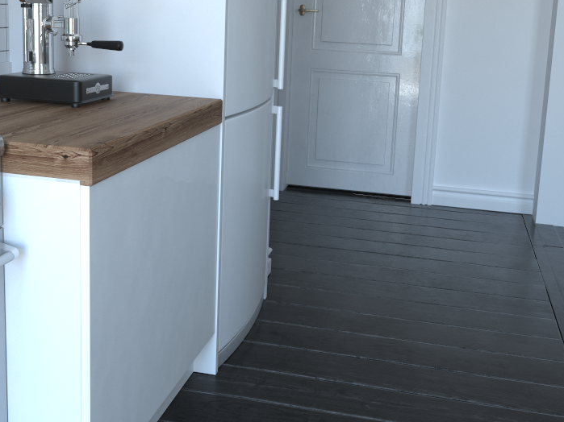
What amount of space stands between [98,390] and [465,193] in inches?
122

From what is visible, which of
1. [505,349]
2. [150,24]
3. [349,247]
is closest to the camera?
[150,24]

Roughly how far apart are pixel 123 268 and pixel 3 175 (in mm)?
325

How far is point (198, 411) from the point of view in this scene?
2.14 metres

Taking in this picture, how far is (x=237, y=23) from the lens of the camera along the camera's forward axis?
2.10 metres

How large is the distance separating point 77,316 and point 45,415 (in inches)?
9.3

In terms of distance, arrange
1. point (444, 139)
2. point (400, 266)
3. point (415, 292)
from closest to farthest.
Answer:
1. point (415, 292)
2. point (400, 266)
3. point (444, 139)

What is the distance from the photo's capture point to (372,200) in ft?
14.2

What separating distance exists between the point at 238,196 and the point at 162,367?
24.9 inches

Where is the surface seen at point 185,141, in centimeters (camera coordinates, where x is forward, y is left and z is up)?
(184, 25, 18)

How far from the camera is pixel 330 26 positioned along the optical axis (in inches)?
165

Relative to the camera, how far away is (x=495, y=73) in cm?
401

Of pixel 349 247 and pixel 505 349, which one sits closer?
pixel 505 349

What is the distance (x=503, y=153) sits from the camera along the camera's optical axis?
4.12 metres

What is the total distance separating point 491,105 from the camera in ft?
13.3

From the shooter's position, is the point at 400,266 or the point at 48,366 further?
the point at 400,266

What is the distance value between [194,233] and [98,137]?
1.92 ft

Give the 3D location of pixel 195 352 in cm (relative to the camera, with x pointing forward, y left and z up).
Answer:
(212, 25, -40)

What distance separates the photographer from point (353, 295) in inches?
116

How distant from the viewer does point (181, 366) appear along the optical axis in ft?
6.62

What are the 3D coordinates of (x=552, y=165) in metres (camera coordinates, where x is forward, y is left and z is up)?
(3.88, -1.49, 0.25)

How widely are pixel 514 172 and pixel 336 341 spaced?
2074 millimetres

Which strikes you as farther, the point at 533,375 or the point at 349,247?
the point at 349,247
